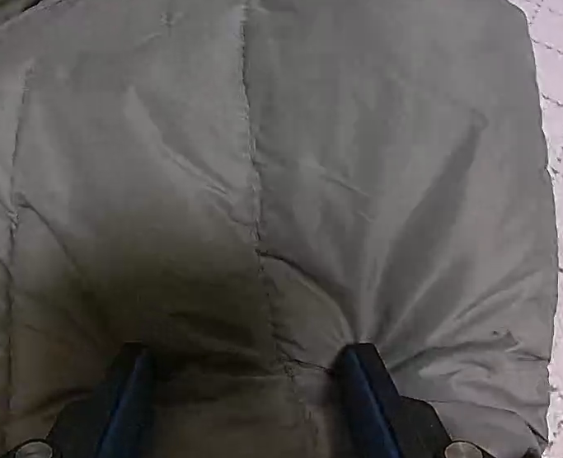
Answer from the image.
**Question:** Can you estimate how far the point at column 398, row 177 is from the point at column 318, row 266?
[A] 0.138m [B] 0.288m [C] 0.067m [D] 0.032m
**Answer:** D

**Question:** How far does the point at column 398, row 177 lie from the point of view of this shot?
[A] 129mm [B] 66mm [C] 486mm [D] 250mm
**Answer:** A

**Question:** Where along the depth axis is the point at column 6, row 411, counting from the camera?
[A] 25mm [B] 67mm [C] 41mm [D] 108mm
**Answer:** D

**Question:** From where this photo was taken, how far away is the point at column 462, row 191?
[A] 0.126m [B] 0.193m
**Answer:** A

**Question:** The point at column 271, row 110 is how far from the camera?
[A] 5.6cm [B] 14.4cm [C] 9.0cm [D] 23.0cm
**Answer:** B

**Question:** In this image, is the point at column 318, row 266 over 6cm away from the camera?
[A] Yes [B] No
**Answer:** A

